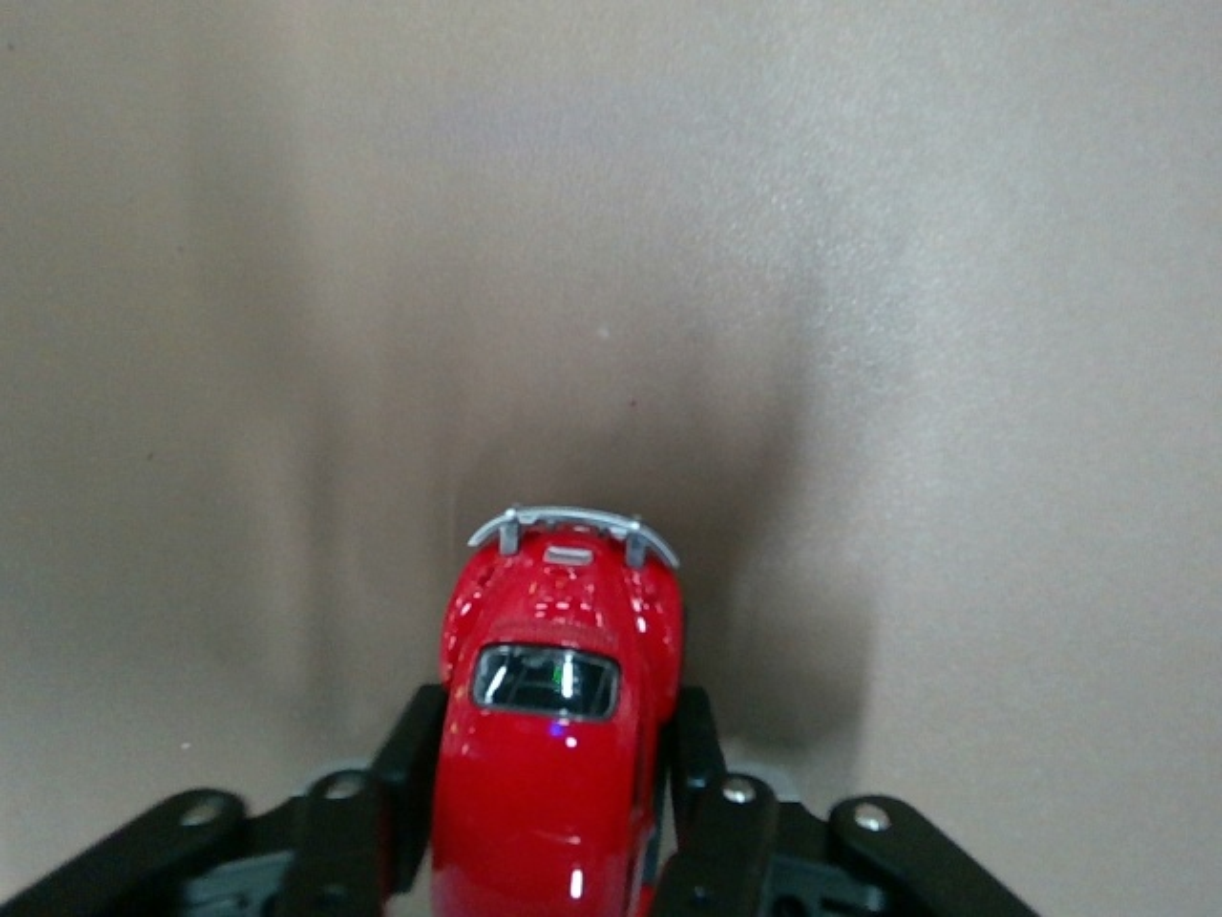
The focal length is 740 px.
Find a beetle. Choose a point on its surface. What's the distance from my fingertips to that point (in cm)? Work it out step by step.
Where the fingertips would meet: at (567, 730), depth ≈ 16.4 cm
Beetle: at (562, 629), depth ≈ 12.1 cm
Ahead = object depth - fingertip depth = 12.1 - 16.4 = -4.3 cm
Right of the fingertips ≈ 0.2 cm
Down from the fingertips ≈ -3.2 cm
Straight-line distance = √(ahead² + right² + down²) = √((-4.3)² + 0.2² + (-3.2)²) = 5.4 cm
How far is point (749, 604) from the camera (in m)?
0.148
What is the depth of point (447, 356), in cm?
14.5
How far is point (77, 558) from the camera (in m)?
0.161
